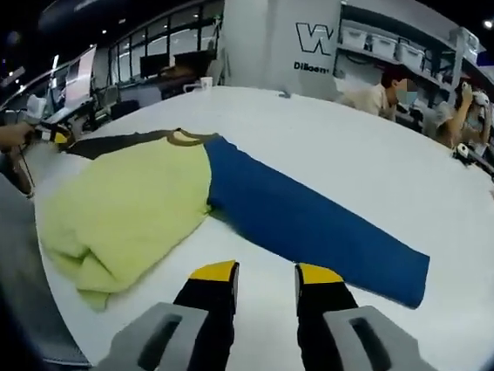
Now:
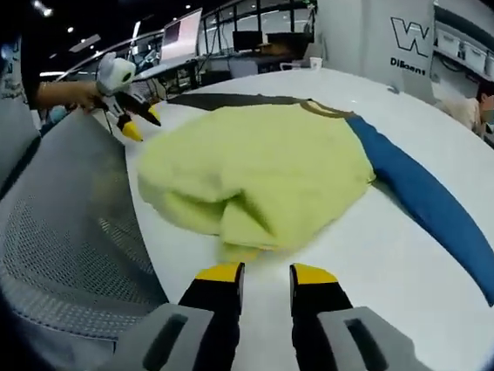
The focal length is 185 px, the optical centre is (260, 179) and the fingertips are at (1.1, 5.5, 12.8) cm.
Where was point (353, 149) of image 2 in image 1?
[200, 178]
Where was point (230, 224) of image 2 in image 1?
[84, 274]
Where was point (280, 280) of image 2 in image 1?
[121, 318]
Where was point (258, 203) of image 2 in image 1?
[99, 255]
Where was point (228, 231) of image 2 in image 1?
[82, 280]
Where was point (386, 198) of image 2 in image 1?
[225, 227]
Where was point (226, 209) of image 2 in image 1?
[84, 260]
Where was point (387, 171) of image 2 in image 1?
[221, 199]
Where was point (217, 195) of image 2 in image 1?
[75, 250]
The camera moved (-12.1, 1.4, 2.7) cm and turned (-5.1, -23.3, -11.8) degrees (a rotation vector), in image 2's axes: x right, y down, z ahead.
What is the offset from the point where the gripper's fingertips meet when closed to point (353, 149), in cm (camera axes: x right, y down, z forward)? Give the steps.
Match in image 1: (200, 178)
Lens distortion: too large to triangulate
Depth by eye ≈ 26.2 cm
Right of the camera ≈ 14.6 cm
Down from the camera ≈ -4.7 cm
From the fingertips = (right, down, depth) - fingertips = (14.6, -4.7, 26.2) - (1.1, 5.5, 12.8) = (13.5, -10.2, 13.4) cm
Is that point where the fingertips would close? no
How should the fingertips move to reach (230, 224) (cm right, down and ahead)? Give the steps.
Match in image 1: (84, 274)
Lens distortion: too large to triangulate
Depth by eye ≈ 16.9 cm
Right of the camera = (x - centre x) * depth / focal length = (230 - 260) * 16.9 / 185 = -2.7 cm
Down from the camera = (y - centre y) * depth / focal length = (224 - 179) * 16.9 / 185 = 4.1 cm
From the fingertips = (right, down, depth) - fingertips = (-2.7, 4.1, 16.9) - (1.1, 5.5, 12.8) = (-3.8, -1.4, 4.1) cm
Is that point where the fingertips would close? no
